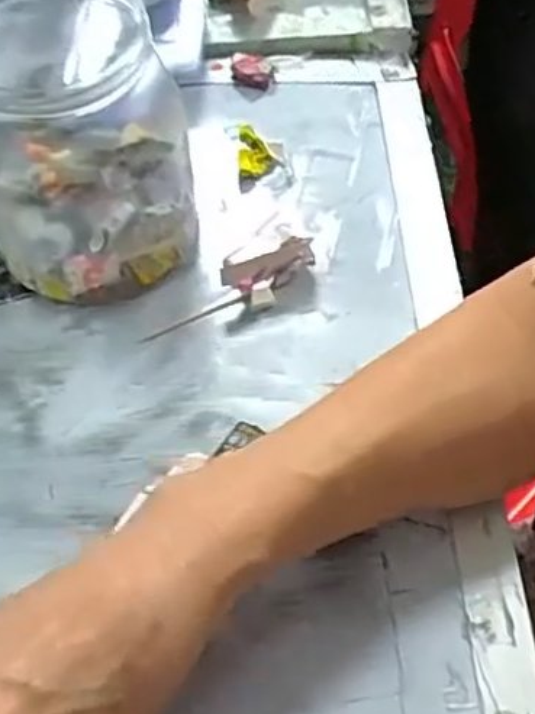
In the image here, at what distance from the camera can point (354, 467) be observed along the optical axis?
0.31m

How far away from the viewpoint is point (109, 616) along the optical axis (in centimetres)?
27.6

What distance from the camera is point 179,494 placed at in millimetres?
308

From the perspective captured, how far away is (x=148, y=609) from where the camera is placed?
0.907ft

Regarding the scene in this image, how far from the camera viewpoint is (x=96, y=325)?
0.41 meters

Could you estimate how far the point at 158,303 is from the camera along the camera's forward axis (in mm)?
410

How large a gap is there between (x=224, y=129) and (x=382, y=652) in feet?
0.95

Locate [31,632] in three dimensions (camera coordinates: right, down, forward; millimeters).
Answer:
(-76, 89, 276)

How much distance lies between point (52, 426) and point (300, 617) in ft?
0.46

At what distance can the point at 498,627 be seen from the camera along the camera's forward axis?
0.33 m

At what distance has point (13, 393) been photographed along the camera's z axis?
1.286 ft

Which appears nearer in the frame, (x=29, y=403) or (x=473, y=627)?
(x=473, y=627)

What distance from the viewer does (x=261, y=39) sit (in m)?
0.50

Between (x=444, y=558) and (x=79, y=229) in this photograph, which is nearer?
(x=444, y=558)

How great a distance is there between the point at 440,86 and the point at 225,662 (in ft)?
3.38

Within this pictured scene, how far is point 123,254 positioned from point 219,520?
0.514 feet

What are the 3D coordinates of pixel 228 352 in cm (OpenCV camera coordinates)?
(-1.9, -0.2, 39.8)

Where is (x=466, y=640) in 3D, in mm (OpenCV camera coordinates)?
(78, 111, 330)

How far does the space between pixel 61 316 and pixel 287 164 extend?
15.0cm

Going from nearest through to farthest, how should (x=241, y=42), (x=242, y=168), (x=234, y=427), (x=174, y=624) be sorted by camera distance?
(x=174, y=624) → (x=234, y=427) → (x=242, y=168) → (x=241, y=42)

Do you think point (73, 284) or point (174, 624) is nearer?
point (174, 624)

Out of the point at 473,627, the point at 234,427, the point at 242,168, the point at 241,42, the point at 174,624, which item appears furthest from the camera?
the point at 241,42

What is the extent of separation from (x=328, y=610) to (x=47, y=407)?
0.16 m
